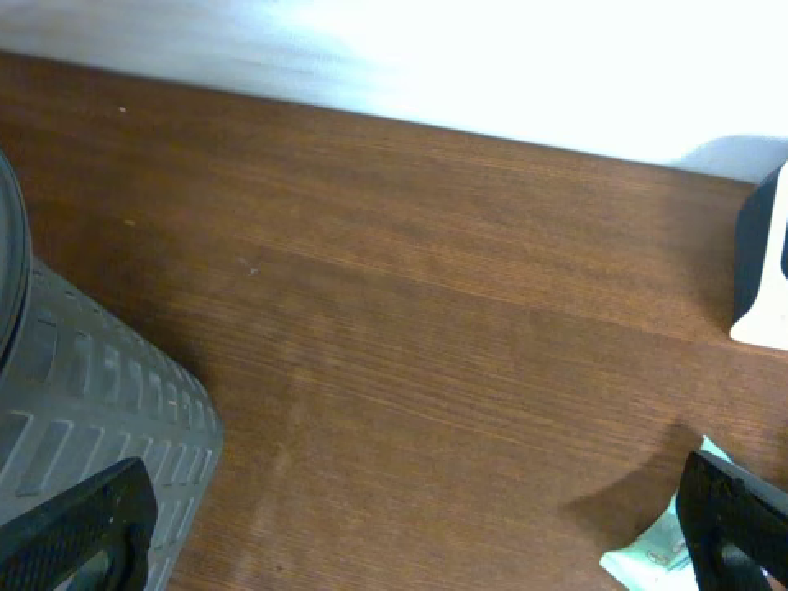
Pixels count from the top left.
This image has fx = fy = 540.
Is the fingertip distance to the grey basket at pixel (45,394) shorter than 40 centimetres?

yes

